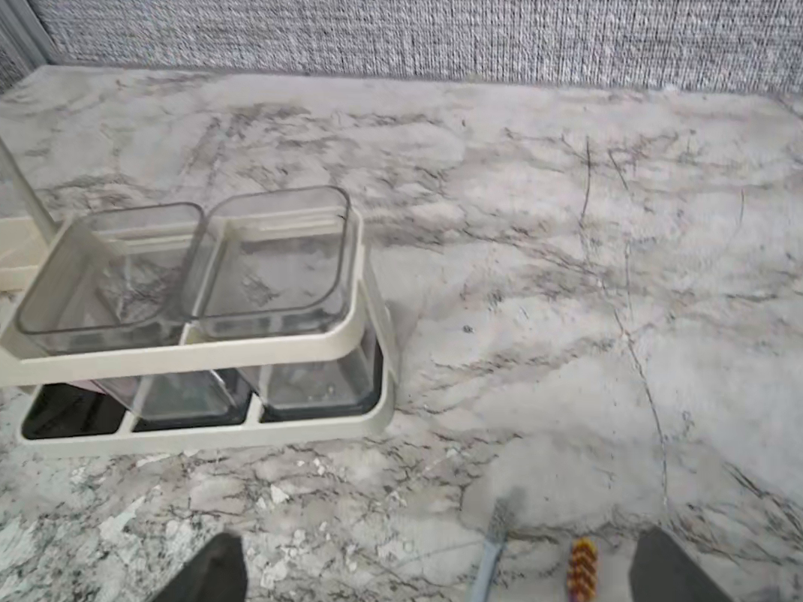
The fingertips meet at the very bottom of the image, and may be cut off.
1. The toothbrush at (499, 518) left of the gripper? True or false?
false
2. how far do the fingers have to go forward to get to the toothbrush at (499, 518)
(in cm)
roughly 11.9 centimeters
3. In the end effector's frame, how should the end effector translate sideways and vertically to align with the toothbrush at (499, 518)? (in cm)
right: 3.0 centimeters; down: 13.1 centimeters
